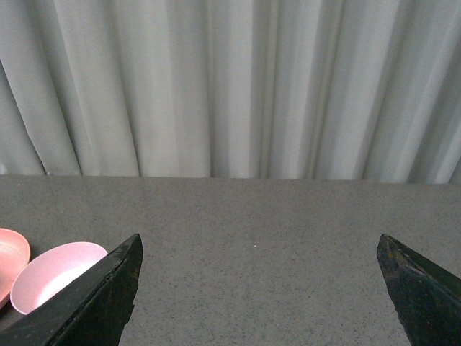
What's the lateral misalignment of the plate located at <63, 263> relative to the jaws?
Just about 264 millimeters left.

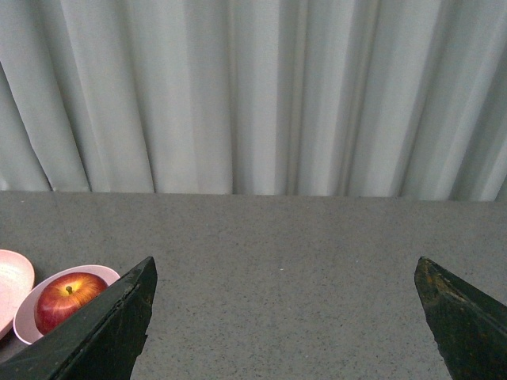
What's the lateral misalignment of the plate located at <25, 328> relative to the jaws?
Just about 284 millimeters left.

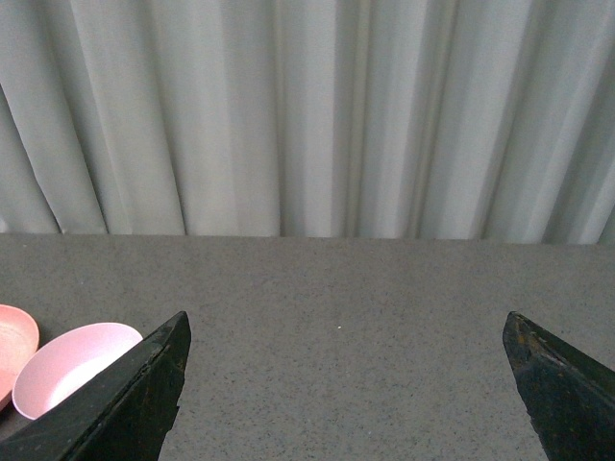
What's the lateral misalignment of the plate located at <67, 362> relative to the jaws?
Just about 277 millimeters left.

